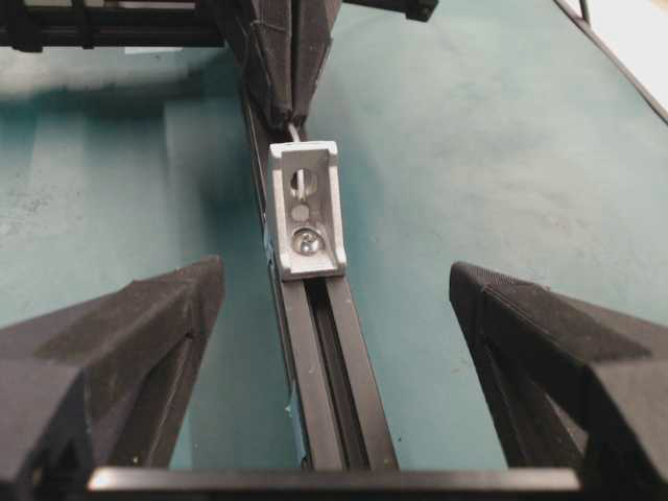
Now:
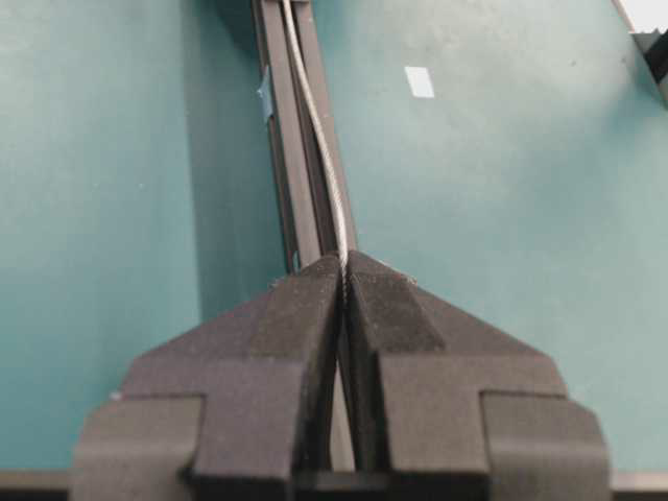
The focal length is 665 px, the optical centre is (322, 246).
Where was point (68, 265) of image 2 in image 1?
out of view
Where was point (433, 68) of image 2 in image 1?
hidden
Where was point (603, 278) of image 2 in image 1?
out of view
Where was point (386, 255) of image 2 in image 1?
out of view
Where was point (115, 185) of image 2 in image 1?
out of view
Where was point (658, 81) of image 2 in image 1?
out of view
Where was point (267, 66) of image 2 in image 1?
[298, 380]
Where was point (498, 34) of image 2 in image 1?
[598, 258]
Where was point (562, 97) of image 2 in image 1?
out of view
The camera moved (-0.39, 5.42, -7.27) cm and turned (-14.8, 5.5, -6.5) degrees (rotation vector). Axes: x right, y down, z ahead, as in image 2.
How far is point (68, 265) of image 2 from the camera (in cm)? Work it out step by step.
In image 1: out of view, so can't triangulate
Depth ≈ 22.3 cm
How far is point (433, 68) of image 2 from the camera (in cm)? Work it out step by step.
In image 1: hidden, so can't triangulate
Depth ≈ 30.9 cm
